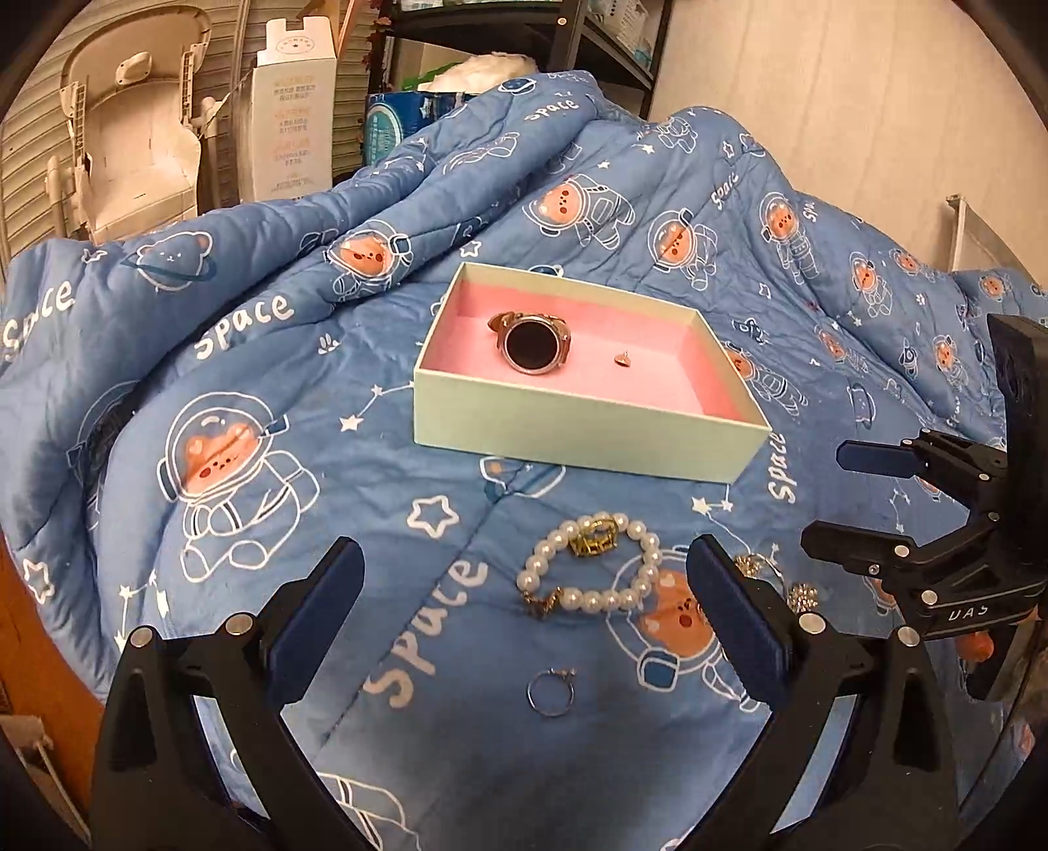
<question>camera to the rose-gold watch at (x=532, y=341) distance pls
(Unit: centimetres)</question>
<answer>26.4 centimetres</answer>
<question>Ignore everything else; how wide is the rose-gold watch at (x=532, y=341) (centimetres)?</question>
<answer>4.8 centimetres</answer>
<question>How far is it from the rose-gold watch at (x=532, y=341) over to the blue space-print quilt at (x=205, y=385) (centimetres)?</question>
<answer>20.7 centimetres</answer>
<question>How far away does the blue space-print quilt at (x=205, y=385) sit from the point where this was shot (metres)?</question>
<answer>0.171 metres</answer>
